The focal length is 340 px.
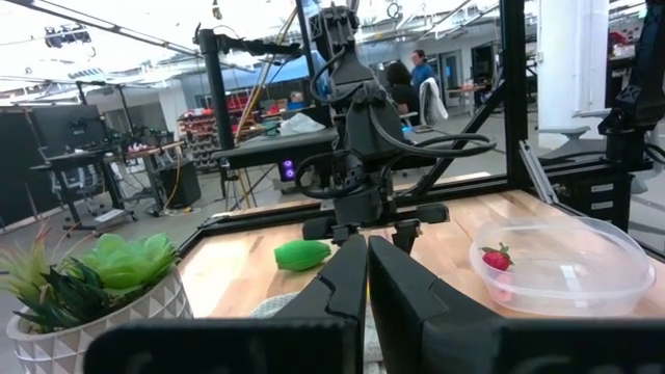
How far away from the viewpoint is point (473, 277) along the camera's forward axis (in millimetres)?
457

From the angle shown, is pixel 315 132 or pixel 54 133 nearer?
pixel 315 132

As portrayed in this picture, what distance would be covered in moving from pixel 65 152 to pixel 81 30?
5.315 ft

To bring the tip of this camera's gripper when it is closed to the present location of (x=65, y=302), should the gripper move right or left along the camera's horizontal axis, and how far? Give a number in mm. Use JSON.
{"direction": "left", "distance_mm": 221}

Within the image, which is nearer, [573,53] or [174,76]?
[573,53]

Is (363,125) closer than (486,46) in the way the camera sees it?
Yes

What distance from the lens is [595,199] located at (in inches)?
30.70

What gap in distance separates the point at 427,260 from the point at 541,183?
0.35 meters

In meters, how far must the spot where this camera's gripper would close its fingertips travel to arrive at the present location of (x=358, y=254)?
0.02

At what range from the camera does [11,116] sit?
3369mm

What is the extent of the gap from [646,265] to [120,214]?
13.492 ft

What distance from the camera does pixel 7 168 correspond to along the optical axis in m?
3.35

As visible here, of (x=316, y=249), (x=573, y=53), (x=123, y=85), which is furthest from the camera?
(x=123, y=85)

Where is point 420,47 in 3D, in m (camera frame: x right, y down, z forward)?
(1.128, -1.902, 4.453)

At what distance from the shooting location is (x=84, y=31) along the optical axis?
3.94 m

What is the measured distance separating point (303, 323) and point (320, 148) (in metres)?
1.07

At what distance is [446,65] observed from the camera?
442.7 centimetres

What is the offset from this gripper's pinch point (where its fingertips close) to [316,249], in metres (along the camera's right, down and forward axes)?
(-0.041, 0.078, 0.442)

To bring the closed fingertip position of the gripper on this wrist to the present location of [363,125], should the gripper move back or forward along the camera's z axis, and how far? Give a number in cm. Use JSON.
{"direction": "forward", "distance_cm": 23.1}

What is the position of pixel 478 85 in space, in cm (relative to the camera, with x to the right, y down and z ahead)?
(191.1, -139.7, 447.0)

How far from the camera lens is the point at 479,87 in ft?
14.60

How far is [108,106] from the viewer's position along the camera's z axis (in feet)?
13.56

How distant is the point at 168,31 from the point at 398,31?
289.4 centimetres

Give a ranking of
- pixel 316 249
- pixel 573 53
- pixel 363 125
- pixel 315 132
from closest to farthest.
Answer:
pixel 363 125 → pixel 316 249 → pixel 315 132 → pixel 573 53

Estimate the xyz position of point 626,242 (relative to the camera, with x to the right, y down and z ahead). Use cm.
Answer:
(33.9, 6.1, 38.8)

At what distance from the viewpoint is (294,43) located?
4.096 ft

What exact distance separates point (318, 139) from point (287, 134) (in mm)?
272
